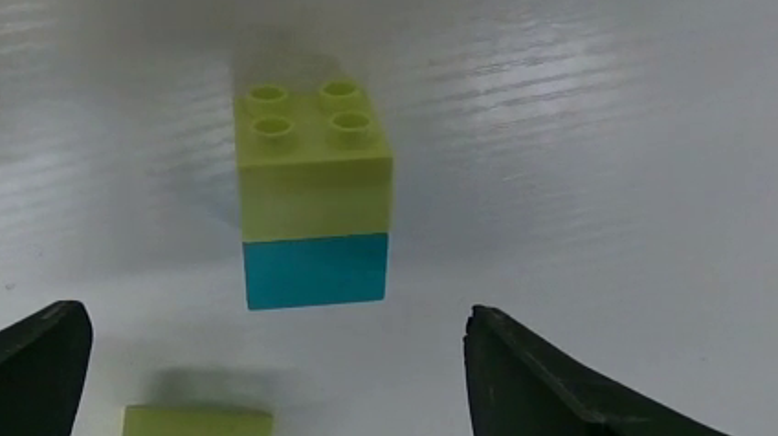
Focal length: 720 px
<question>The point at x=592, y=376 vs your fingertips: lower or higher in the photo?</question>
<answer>The point at x=592, y=376 is lower in the photo.</answer>
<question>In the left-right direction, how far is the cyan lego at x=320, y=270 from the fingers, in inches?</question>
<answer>About 0.5 inches right.</answer>
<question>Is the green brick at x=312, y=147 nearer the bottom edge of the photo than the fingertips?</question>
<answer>No.</answer>
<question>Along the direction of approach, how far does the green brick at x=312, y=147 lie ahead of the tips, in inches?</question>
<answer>1.0 inches along the approach axis.</answer>
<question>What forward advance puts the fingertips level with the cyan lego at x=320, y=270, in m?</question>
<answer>That'd be 0.013 meters.</answer>
